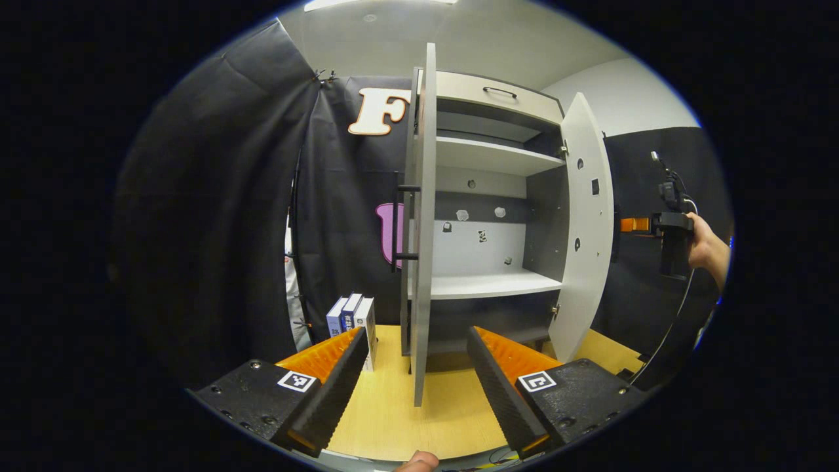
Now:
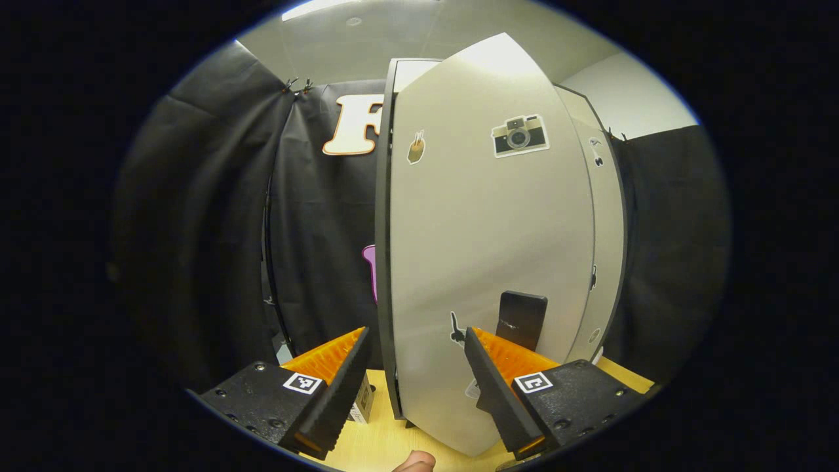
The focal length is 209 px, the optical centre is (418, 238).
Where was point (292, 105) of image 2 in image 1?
[318, 92]
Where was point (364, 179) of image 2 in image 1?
[381, 153]
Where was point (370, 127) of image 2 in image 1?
[386, 115]
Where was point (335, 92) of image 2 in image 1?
[357, 84]
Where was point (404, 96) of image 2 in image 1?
[425, 97]
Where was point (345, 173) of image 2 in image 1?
[365, 148]
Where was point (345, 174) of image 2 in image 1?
[366, 149]
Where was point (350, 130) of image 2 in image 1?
[370, 115]
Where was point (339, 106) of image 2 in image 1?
[362, 96]
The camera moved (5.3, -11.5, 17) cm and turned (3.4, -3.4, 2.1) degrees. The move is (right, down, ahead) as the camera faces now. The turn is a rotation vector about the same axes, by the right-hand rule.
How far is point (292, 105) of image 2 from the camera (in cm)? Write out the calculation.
In image 1: (318, 92)
Lens distortion: too large to triangulate
Depth ≈ 56.0 cm
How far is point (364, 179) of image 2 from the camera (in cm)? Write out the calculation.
In image 1: (381, 153)
Lens distortion: too large to triangulate
Depth ≈ 61.0 cm
